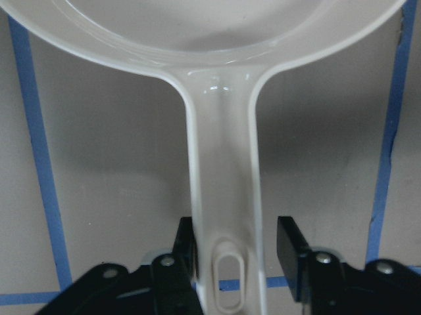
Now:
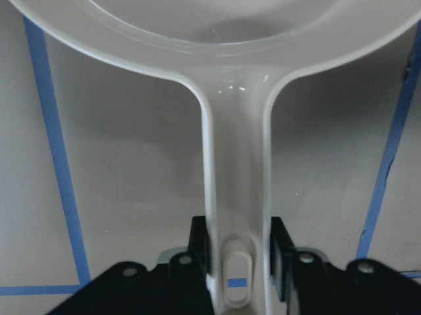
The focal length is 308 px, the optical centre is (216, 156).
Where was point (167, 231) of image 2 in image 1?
[157, 223]
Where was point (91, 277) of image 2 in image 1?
[71, 282]
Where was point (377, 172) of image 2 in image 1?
[380, 149]
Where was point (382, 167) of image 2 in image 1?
[385, 142]
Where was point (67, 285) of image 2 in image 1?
[47, 291]
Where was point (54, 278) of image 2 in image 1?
[32, 284]
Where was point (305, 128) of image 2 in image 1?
[300, 100]
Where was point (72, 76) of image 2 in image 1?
[53, 48]
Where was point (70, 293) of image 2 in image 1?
[50, 300]
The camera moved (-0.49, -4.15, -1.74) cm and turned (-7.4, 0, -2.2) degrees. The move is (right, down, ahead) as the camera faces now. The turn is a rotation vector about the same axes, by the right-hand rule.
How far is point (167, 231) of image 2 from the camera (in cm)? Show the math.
Same point in image 1: (157, 223)
Lens distortion: small
With the camera's turn undone = (157, 223) rotated by (7.4, 0, 2.2) degrees = (156, 180)
Shift in y = 180 - 231 = -51 px
Pixels from centre = 180 - 156 = 24 px
Depth = (focal length * move down - pixels from centre * move ahead) / shift = (308 * (-4.15) - 24 * (-1.74)) / (-51) = (-1278.2 - (-41.76)) / (-51) = -1236.44 / (-51) = 24.2 cm
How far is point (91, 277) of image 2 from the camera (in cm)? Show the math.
Same point in image 1: (71, 282)
Lens distortion: small
With the camera's turn undone = (71, 282) rotated by (7.4, 0, 2.2) degrees = (73, 232)
Shift in y = 232 - 277 = -45 px
Pixels from centre = 232 - 156 = 76 px
Depth = (focal length * move down - pixels from centre * move ahead) / shift = (308 * (-4.15) - 76 * (-1.74)) / (-45) = (-1278.2 - (-132.24)) / (-45) = -1145.96 / (-45) = 25.5 cm
